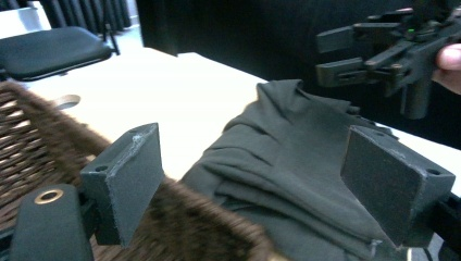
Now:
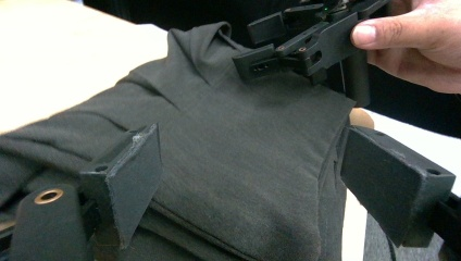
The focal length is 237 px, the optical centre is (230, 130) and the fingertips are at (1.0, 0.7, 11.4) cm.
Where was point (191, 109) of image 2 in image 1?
[287, 143]
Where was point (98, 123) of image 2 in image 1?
[244, 154]
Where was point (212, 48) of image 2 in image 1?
[294, 99]
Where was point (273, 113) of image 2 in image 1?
[341, 146]
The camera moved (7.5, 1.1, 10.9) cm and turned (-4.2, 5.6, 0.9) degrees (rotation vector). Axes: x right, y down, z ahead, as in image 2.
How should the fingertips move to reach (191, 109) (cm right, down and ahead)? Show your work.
Same point in image 1: (287, 143)
Lens distortion: small
Corrected for the turn = (287, 143) rotated by (4.2, -5.6, -0.9) degrees = (263, 125)
Shift in x = 263 - 191 = 72 px
Pixels from centre = 263 - 230 = 33 px
Depth = (focal length * move right - pixels from centre * move ahead) / shift = (237 * 7.5 - 33 * 10.9) / 72 = (1777.5 - 359.7) / 72 = 1417.8 / 72 = 19.7 cm
Right of the camera = (x - centre x) * depth / focal length = (191 - 230) * 19.7 / 237 = -3.2 cm
Down from the camera = (y - centre y) * depth / focal length = (109 - 130) * 19.7 / 237 = -1.7 cm
Offset = (right, down, depth) - fingertips = (-3.2, -1.7, 19.7) - (1.0, 0.7, 11.4) = (-4.2, -2.4, 8.3) cm
If I closed now, would that point be between the fingertips? no
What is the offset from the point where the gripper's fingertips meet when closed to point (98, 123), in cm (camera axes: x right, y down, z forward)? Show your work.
Same point in image 1: (244, 154)
Lens distortion: small
Corrected for the turn = (244, 154) rotated by (4.2, -5.6, -0.9) degrees = (221, 136)
Shift in x = 221 - 98 = 123 px
Pixels from centre = 221 - 230 = -9 px
Depth = (focal length * move right - pixels from centre * move ahead) / shift = (237 * 7.5 - (-9) * 10.9) / 123 = (1777.5 - (-98.1)) / 123 = 1875.6 / 123 = 15.2 cm
Right of the camera = (x - centre x) * depth / focal length = (98 - 230) * 15.2 / 237 = -8.5 cm
Down from the camera = (y - centre y) * depth / focal length = (123 - 130) * 15.2 / 237 = -0.4 cm
Offset = (right, down, depth) - fingertips = (-8.5, -0.4, 15.2) - (1.0, 0.7, 11.4) = (-9.5, -1.1, 3.8) cm
If I closed now, would that point be between the fingertips? no
